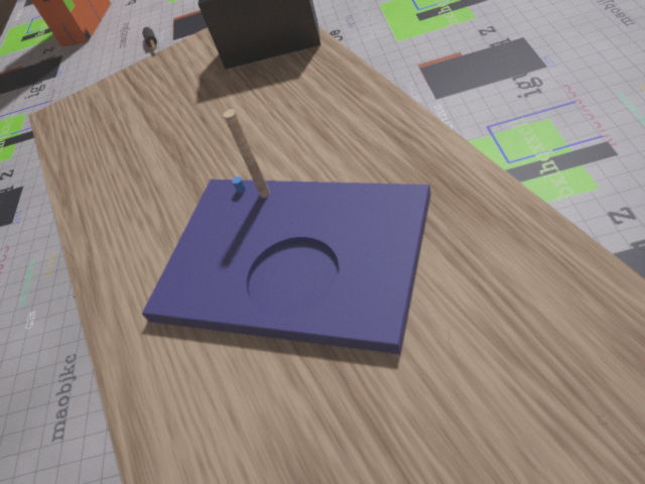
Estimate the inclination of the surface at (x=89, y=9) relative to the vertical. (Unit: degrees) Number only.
0

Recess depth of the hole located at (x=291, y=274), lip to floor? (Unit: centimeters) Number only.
0.4

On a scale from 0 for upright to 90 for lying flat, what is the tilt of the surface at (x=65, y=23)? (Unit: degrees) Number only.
0

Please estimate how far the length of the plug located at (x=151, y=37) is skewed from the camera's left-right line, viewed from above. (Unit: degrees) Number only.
67

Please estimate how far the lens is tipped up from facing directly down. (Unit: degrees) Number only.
41

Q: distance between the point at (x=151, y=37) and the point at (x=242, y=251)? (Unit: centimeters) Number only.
27.6

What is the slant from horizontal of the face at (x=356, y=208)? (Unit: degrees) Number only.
0

